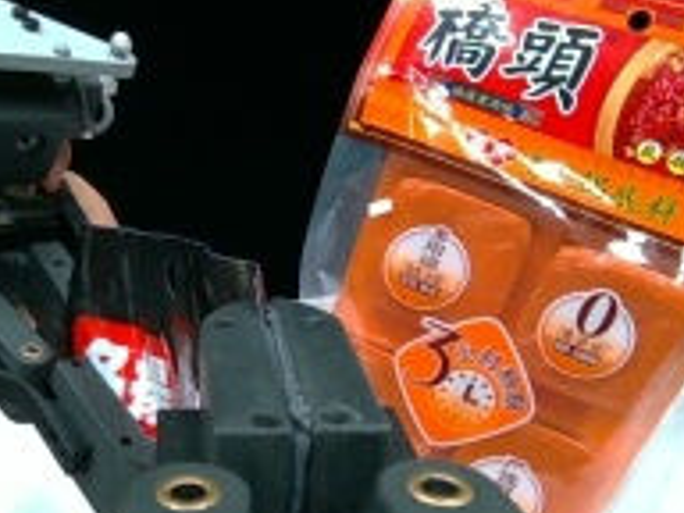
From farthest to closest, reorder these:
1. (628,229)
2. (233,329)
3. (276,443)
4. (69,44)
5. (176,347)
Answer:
(628,229) → (69,44) → (176,347) → (233,329) → (276,443)

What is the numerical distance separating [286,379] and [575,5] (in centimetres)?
28.6

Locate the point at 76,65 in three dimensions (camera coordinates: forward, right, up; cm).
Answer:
(21.2, -7.5, 5.4)

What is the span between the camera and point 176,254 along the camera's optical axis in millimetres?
189

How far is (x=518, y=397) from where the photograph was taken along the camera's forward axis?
34.1 cm

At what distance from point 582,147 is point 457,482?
0.275 meters

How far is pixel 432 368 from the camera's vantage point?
346 mm

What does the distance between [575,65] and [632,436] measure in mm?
152

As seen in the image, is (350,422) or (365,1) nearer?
(350,422)

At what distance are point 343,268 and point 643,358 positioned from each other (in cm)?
12.4

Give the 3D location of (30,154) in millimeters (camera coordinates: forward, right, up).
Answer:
(222, -93, 31)

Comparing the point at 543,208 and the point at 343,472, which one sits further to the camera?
the point at 543,208

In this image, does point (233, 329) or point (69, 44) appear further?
point (69, 44)

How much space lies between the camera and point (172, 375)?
0.588 ft

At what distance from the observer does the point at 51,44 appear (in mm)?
210

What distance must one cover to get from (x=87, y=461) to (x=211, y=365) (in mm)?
93

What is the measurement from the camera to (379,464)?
80 millimetres

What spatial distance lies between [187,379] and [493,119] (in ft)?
0.660

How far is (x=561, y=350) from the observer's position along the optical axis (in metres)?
0.334

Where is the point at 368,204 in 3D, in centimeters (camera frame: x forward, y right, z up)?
(34.8, 1.0, 2.2)

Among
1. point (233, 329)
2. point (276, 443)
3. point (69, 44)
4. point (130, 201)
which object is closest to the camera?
point (276, 443)

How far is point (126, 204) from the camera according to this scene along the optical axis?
1.142 meters

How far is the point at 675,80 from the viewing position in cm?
32.4
